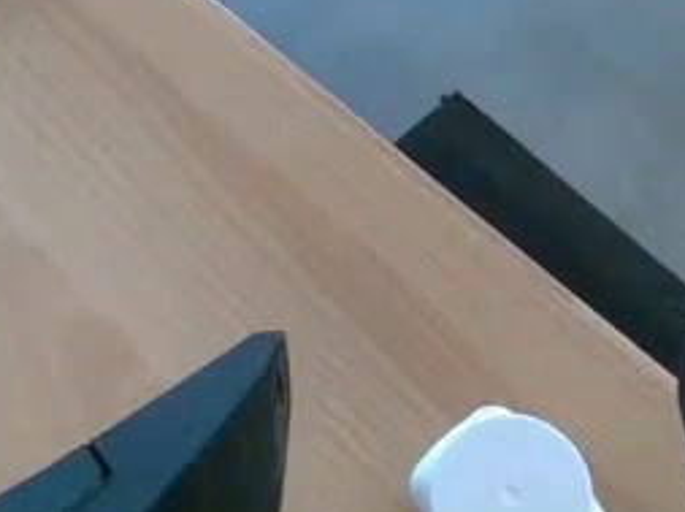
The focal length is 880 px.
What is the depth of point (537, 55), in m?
1.52
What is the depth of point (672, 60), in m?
1.50
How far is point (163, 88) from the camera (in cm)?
36.5
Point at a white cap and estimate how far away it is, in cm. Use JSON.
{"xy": [510, 480], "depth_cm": 20.9}
